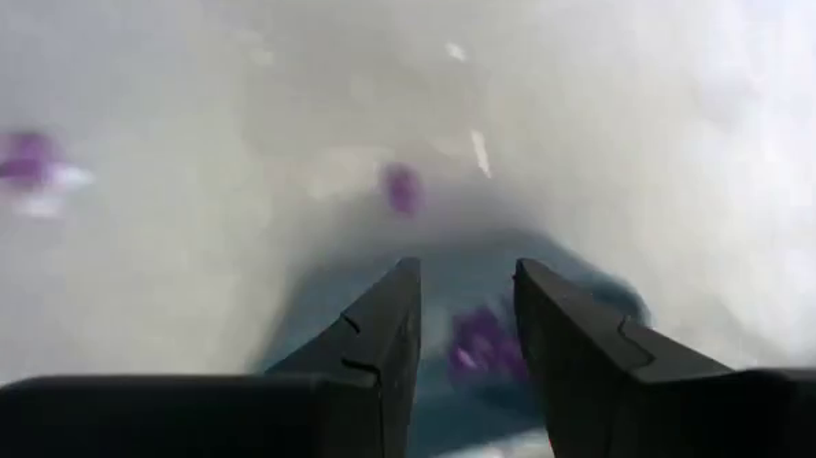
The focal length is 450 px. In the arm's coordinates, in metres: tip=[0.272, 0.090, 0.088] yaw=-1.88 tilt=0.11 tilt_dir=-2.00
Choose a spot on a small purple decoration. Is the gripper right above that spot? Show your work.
Small purple decoration: pixel (401, 176)
Spot straight below the gripper: (438, 172)
Error right in the image ≈ -0.016 m
Error up in the image ≈ -0.001 m
Image right, in the arm's axes = (cos(yaw), sin(yaw)) = (cos(-1.88), sin(-1.88)) = (-0.304, -0.953)
Image up, in the arm's axes = (-sin(yaw), cos(yaw)) = (0.953, -0.304)
Move = error right × image right + error up × image up = -0.016 × (-0.304, -0.953) + (-0.001) × (0.953, -0.304) = (0.004, 0.016) m
Goal = tip + move = (0.272, 0.090) + (0.004, 0.016) = (0.276, 0.106) m
Distance to move = √(0.004² + 0.016²) = 0.016 m
Lined up (within 0.02 m)? 0.016 < 0.02, so yes
